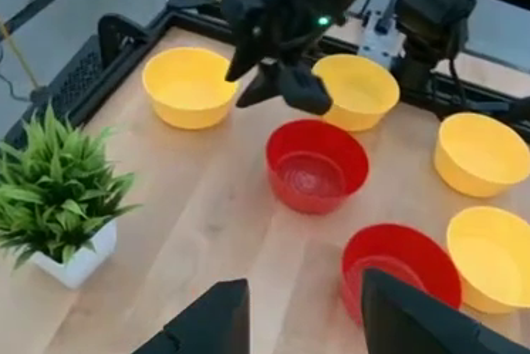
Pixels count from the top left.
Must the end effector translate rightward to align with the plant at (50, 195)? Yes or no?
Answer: No
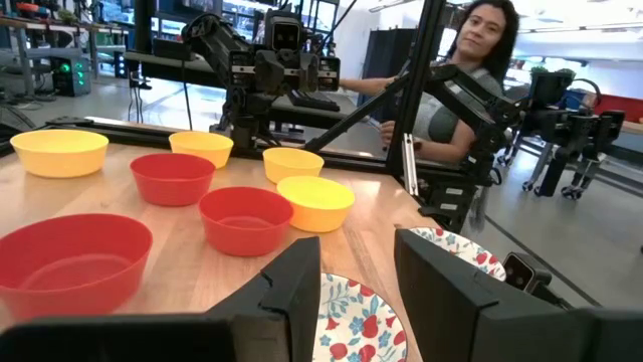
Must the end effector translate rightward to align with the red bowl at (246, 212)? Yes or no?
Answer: No
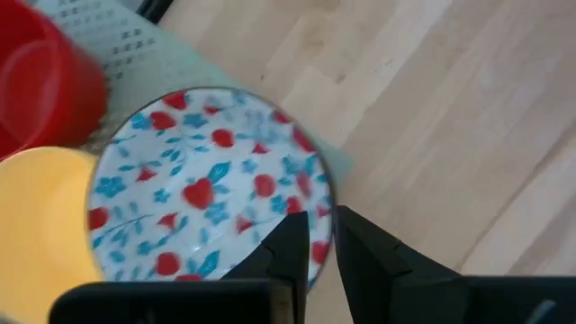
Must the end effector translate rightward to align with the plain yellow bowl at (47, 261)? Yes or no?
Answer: No
